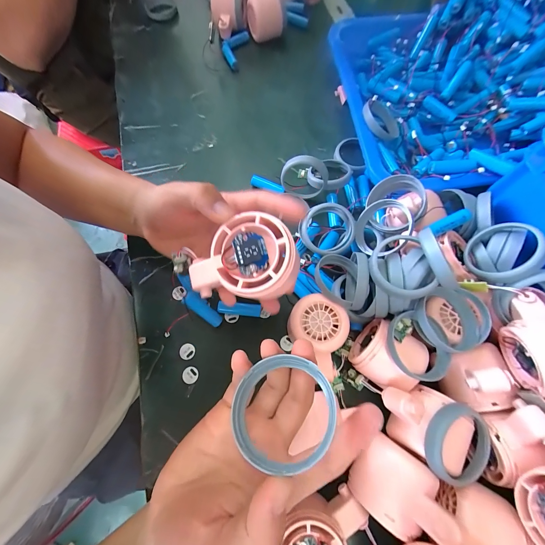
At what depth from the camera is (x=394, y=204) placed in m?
0.26

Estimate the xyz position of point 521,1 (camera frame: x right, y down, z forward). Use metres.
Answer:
(0.330, -0.359, 0.333)

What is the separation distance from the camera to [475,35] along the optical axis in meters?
0.35

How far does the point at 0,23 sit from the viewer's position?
37.6 cm

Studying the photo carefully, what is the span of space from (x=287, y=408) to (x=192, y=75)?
52.8 cm

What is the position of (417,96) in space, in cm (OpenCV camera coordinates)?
(20.8, -25.1, 35.9)

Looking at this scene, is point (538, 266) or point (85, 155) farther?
point (85, 155)

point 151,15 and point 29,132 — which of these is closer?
point 29,132

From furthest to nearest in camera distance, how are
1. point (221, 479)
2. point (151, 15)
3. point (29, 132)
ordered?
point (151, 15) → point (29, 132) → point (221, 479)

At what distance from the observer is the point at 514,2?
336mm

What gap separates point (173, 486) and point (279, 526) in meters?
0.07

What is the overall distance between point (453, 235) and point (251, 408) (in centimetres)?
26.1

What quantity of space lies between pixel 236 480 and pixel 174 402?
5.48 inches

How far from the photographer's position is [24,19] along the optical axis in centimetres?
37.9

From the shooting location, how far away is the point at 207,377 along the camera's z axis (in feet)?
0.89

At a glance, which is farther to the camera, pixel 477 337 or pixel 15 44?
pixel 15 44

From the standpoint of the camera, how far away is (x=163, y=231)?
210mm

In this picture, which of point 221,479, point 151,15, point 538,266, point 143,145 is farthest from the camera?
point 151,15

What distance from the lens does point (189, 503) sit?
0.457 ft

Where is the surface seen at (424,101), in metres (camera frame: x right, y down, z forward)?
(0.212, -0.239, 0.351)

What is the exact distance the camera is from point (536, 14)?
34.0cm

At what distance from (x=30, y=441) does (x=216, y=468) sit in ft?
0.34

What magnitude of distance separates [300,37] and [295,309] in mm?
489
